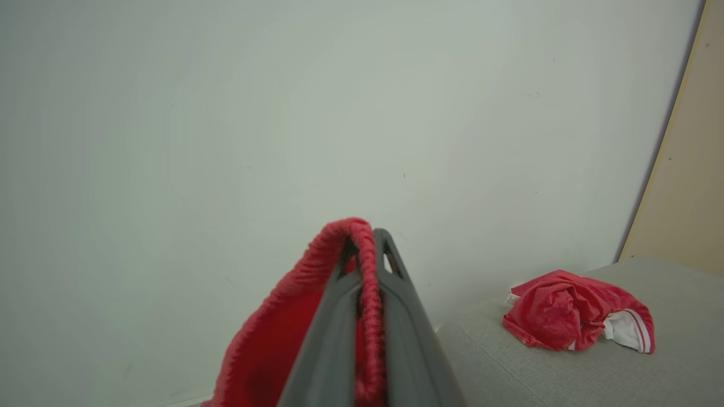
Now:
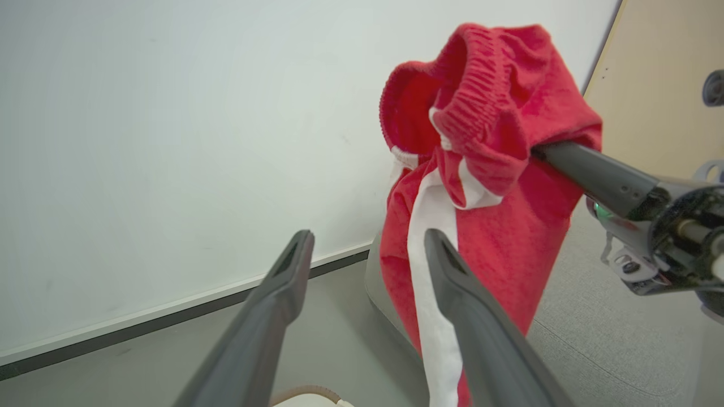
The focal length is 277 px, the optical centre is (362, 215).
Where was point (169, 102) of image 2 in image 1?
[258, 216]
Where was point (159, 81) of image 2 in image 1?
[252, 200]
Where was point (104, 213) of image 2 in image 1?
[190, 308]
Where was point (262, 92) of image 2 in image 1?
[334, 205]
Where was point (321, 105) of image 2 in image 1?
[384, 212]
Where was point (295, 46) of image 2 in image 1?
[365, 166]
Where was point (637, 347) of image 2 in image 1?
out of view
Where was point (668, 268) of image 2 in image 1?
out of view
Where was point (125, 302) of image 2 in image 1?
[190, 389]
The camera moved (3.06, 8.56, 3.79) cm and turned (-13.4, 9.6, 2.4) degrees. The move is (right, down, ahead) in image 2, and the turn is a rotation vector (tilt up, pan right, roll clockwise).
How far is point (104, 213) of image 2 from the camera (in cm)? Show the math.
In image 1: (190, 308)
Lens distortion: too large to triangulate
Depth ≈ 49.5 cm
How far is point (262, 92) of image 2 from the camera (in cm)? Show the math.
In image 1: (334, 205)
Lens distortion: small
With the camera's turn undone = (334, 205) rotated by (13.4, -9.6, -2.4) degrees = (282, 139)
Disparity in y = 139 - 92 = 47 px
Pixels from centre = 139 - 215 = -76 px
Depth = (focal length * move down - pixels from centre * move ahead) / disparity = (277 * 8.56 - (-76) * 3.79) / 47 = (2371.12 - (-288.04)) / 47 = 2659.16 / 47 = 56.6 cm
